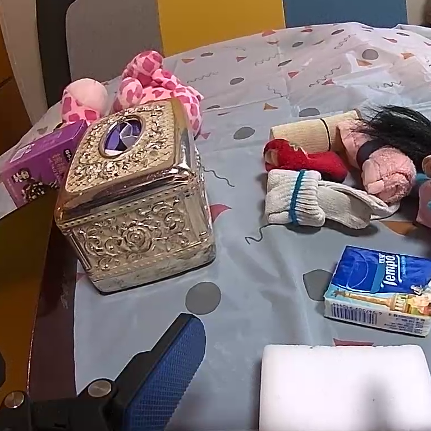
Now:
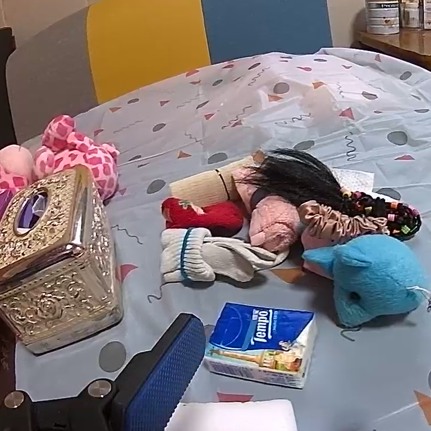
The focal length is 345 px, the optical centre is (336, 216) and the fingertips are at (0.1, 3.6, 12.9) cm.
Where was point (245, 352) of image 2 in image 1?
[374, 294]
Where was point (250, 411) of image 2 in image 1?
[383, 355]
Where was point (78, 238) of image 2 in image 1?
[185, 163]
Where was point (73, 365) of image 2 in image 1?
[150, 305]
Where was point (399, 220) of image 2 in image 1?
out of view
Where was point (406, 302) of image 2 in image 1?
out of view
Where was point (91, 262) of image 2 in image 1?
[196, 192]
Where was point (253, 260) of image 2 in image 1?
[376, 205]
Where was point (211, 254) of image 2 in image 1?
[325, 197]
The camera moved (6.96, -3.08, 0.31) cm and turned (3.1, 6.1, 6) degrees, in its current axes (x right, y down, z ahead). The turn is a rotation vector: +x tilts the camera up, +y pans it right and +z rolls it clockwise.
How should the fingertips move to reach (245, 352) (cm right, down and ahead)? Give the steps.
In image 1: (374, 294)
Lens distortion: too large to triangulate
Depth by eye ~ 21.6 cm
Right of the camera ~ -6.2 cm
Down from the camera ~ 9.2 cm
Offset = (right, down, depth) - fingertips = (-6.2, 9.2, 21.6) - (0.1, 3.6, 12.9) = (-6.3, 5.6, 8.7) cm
Between the fingers? no
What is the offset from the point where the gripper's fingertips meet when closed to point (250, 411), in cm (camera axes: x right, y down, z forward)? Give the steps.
In image 1: (383, 355)
Lens distortion: too large to triangulate
Depth by eye ~ 18.1 cm
Right of the camera ~ -5.3 cm
Down from the camera ~ 11.8 cm
Offset = (right, down, depth) - fingertips = (-5.3, 11.8, 18.1) - (0.1, 3.6, 12.9) = (-5.4, 8.2, 5.2) cm
Between the fingers? no
